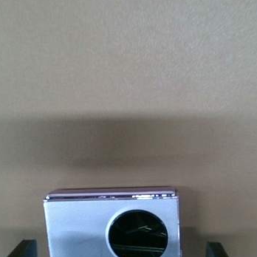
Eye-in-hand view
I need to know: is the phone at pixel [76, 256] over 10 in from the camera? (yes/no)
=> no
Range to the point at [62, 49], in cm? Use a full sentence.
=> The point at [62, 49] is at a depth of 15.7 cm.
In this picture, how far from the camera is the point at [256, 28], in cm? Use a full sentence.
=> Seen from the camera, the point at [256, 28] lies at a depth of 14.5 cm.
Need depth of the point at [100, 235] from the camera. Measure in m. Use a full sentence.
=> The camera is separated from the point at [100, 235] by 0.145 m.
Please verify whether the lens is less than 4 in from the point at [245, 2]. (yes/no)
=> no
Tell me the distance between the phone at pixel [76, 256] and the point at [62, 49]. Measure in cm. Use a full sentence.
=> Between the phone at pixel [76, 256] and the point at [62, 49], the distance is 11.0 cm.
